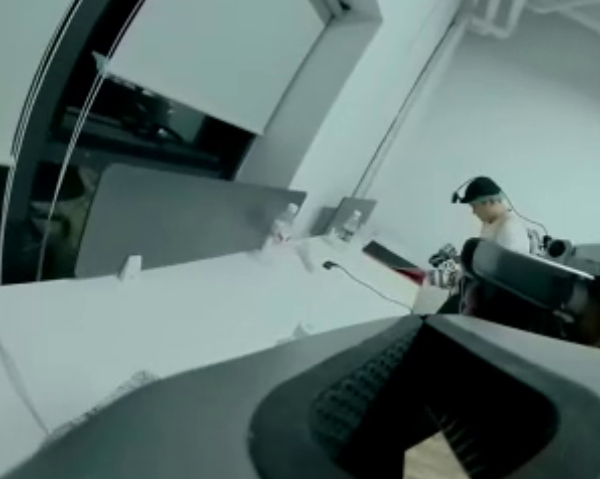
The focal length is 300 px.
* **front-most of point (353, 71), point (462, 11):** point (353, 71)
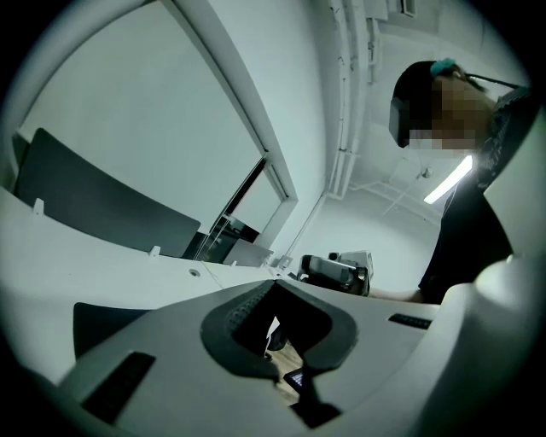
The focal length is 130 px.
* **front-most of point (356, 183), point (329, 167):** point (329, 167)
